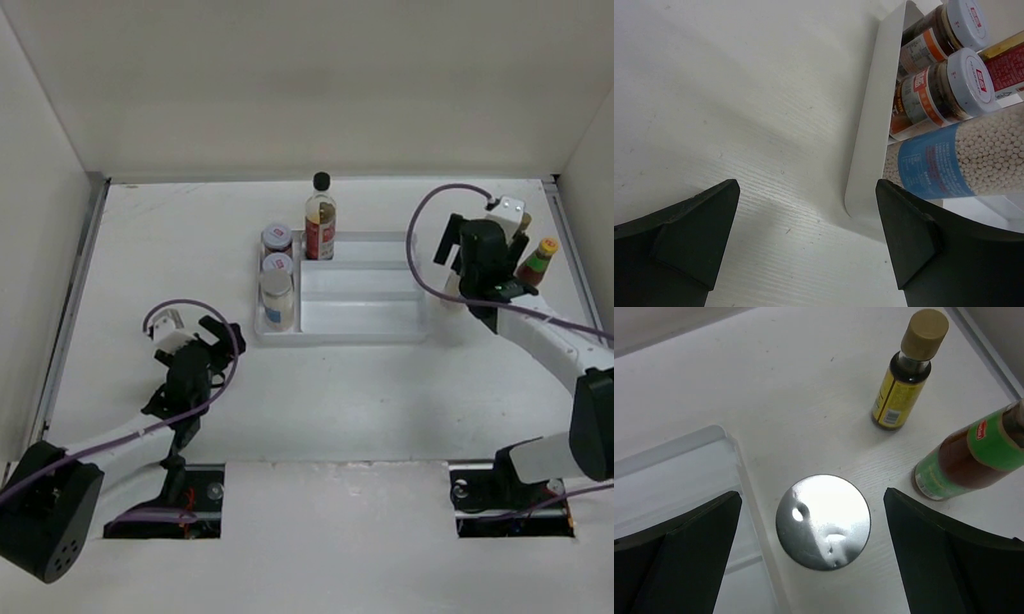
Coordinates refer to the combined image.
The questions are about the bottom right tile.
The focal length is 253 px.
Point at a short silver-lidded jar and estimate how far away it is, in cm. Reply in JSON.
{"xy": [823, 522], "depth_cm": 14.7}
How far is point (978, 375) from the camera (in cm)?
33.6
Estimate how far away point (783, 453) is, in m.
0.32
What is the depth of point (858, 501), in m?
0.15
